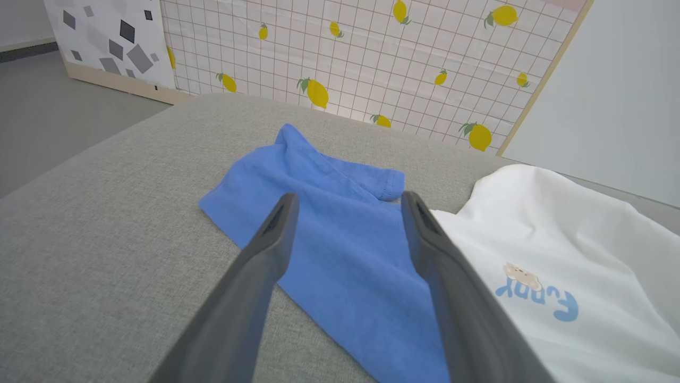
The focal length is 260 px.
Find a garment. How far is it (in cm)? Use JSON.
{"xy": [575, 259], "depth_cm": 21.7}
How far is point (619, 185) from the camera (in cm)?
103.5
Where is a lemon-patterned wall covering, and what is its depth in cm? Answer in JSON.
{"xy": [426, 68], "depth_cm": 79.8}
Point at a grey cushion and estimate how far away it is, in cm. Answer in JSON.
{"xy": [117, 257], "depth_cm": 17.3}
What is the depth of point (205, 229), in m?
0.20
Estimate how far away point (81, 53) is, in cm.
99.2
